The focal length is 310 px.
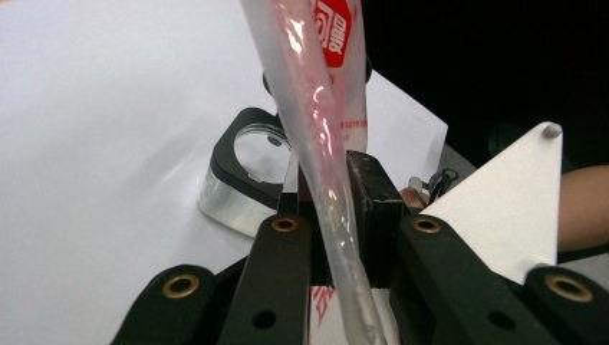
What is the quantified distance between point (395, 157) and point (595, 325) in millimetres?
393

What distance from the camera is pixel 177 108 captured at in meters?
0.33

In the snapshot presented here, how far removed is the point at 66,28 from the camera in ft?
1.05

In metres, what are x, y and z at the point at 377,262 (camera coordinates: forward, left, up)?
(0.081, -0.019, -0.023)

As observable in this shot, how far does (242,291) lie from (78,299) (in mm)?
224

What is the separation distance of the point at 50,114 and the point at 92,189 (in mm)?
81

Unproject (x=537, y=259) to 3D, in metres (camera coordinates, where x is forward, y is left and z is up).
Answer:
(0.108, -0.081, -0.030)

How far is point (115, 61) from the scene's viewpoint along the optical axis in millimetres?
324

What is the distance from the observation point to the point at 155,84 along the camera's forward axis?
1.087ft

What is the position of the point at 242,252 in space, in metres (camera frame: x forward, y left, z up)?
(0.280, 0.056, -0.071)

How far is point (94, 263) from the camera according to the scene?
228 mm

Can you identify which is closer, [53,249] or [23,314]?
[23,314]

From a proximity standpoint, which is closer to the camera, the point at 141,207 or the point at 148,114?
the point at 141,207

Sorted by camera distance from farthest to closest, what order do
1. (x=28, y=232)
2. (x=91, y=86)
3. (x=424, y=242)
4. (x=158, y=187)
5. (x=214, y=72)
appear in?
1. (x=214, y=72)
2. (x=91, y=86)
3. (x=158, y=187)
4. (x=28, y=232)
5. (x=424, y=242)

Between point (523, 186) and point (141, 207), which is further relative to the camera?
point (141, 207)

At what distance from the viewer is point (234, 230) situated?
288 millimetres

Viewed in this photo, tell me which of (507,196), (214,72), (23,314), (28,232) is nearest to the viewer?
(507,196)

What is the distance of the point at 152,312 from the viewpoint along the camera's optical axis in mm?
53

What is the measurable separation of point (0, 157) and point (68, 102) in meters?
0.07

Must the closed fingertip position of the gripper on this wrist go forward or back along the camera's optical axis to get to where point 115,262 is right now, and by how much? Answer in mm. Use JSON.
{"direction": "forward", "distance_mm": 123}

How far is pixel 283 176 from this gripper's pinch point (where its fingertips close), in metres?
0.23

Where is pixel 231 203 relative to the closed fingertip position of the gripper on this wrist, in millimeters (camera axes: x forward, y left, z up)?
(140, 68, -23)

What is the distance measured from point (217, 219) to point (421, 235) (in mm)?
227

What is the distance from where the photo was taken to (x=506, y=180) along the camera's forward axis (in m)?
0.12

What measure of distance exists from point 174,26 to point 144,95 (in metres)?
0.12

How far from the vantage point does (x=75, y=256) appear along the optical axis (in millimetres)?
225

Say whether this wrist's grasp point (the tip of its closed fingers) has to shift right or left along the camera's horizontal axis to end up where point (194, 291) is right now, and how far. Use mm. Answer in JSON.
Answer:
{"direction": "left", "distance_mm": 31}
